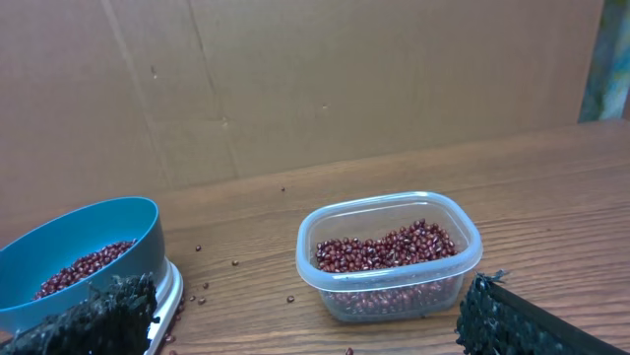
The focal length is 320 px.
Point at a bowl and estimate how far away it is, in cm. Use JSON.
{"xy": [420, 285], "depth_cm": 26.0}
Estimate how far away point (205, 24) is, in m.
0.533
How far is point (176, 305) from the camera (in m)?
0.340
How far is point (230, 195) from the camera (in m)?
0.585
